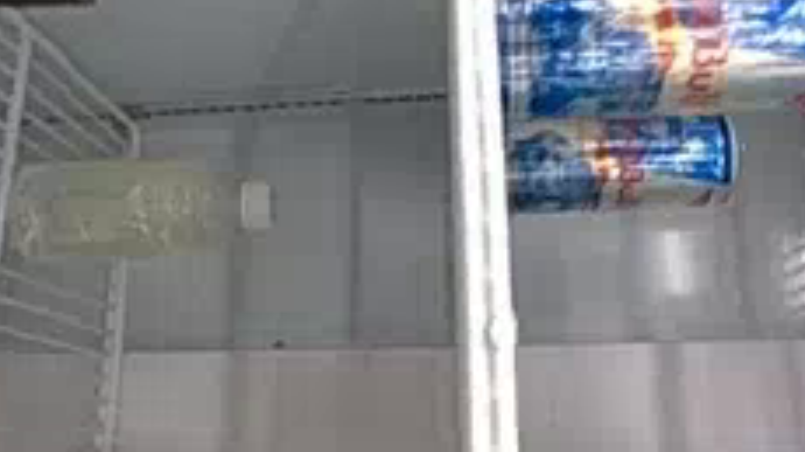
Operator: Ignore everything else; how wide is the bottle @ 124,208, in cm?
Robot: 5.4 cm
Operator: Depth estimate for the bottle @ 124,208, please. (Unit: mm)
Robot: 440 mm
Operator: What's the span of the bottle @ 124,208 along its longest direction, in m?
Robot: 0.152 m
